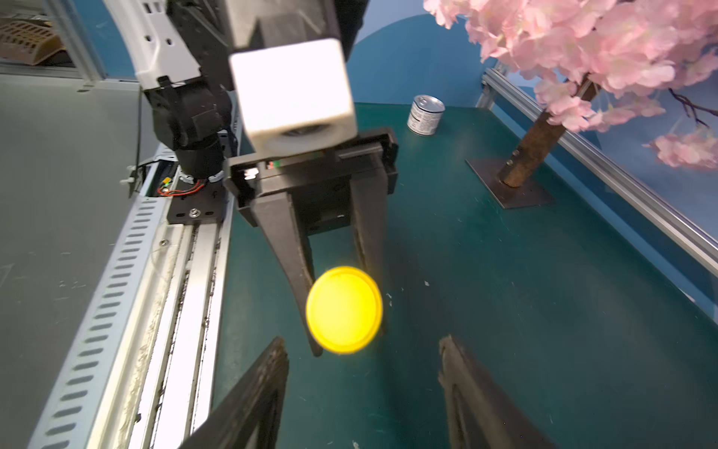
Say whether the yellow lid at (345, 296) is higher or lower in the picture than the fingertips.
In the picture, the yellow lid at (345, 296) appears higher than the fingertips.
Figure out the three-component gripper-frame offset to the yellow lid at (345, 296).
The yellow lid at (345, 296) is 0.3 inches left, 0.4 inches up and 0.7 inches forward.
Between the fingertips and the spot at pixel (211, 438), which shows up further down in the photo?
The spot at pixel (211, 438) is further down in the photo.
